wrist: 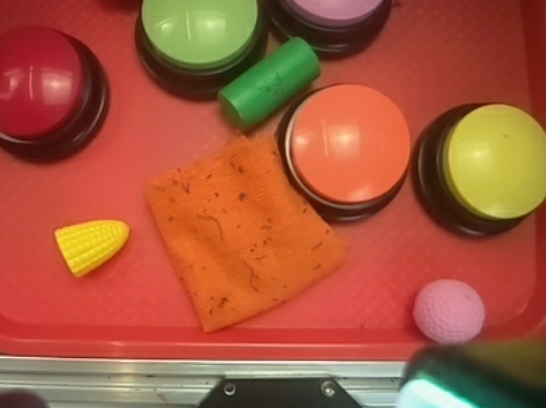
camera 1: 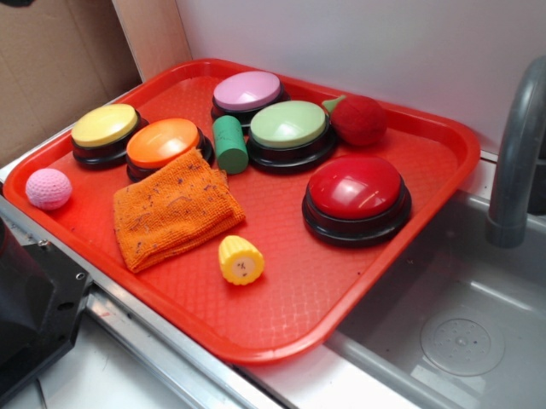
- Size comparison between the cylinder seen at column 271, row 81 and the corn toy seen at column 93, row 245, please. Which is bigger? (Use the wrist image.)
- The cylinder.
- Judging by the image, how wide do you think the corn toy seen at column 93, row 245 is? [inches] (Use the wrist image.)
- 1.0in.
